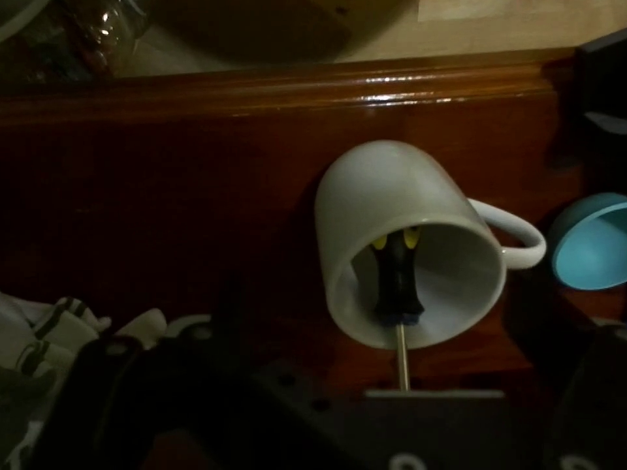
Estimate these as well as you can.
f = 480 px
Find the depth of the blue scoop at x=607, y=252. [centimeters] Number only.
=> 33.7
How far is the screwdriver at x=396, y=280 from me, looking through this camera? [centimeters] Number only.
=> 24.2
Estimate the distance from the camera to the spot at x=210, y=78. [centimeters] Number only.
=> 27.2
